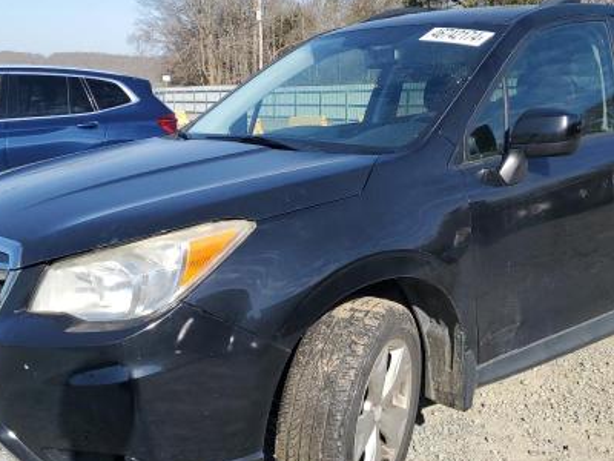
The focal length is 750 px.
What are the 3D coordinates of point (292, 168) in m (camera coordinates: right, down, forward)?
(-0.05, -0.21, 2.56)

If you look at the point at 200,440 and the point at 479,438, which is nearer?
the point at 200,440

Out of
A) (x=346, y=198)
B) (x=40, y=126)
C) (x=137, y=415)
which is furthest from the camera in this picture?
(x=40, y=126)

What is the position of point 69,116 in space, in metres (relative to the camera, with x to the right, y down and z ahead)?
(-2.45, -1.18, 7.94)

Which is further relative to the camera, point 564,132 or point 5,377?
point 564,132

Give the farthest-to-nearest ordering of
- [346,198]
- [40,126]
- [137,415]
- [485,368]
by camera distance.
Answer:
[40,126]
[485,368]
[346,198]
[137,415]

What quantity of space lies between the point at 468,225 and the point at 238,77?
5238 centimetres

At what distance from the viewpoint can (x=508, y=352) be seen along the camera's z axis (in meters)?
2.95

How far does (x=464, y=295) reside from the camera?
106 inches

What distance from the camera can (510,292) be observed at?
9.46 ft

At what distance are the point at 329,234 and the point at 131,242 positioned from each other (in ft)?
1.96

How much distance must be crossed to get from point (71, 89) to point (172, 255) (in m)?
6.43

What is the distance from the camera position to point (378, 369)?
2.51 m

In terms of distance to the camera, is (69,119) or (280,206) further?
(69,119)

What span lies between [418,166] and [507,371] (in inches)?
37.1

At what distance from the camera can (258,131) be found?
3.36 metres

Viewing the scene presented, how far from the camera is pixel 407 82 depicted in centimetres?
310

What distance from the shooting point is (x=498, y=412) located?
3.44 m

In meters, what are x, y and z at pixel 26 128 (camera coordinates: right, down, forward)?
(-2.81, -1.02, 7.71)

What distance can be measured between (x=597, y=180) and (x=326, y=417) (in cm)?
168

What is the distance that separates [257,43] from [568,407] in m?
51.4

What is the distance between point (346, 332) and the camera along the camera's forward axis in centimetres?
237

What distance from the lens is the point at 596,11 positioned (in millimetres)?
3511
